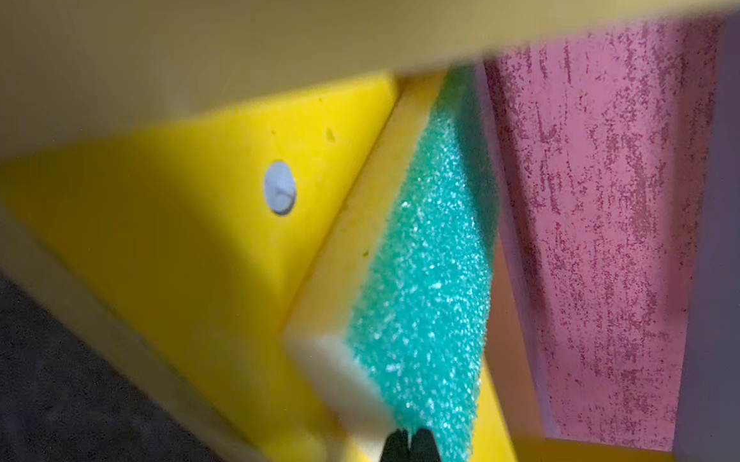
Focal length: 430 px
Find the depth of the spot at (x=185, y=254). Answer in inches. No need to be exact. Approximately 3 inches.
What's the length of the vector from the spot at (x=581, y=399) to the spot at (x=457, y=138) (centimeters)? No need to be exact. Just about 65 centimeters.
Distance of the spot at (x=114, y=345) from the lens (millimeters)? 65 millimeters or so.
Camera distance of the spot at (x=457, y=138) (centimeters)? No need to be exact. About 13 centimeters.
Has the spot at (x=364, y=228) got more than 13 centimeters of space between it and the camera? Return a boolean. False
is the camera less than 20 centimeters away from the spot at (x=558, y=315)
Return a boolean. False
